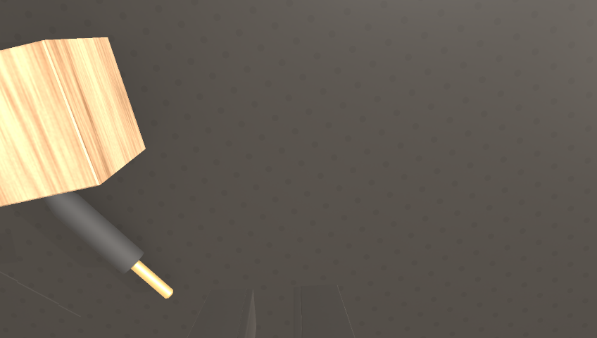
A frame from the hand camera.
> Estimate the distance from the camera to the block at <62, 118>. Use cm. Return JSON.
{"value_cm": 10.8}
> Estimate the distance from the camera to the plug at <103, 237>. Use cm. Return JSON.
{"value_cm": 14.9}
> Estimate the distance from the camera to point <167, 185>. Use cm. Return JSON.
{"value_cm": 15.4}
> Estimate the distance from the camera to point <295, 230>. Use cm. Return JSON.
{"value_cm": 15.9}
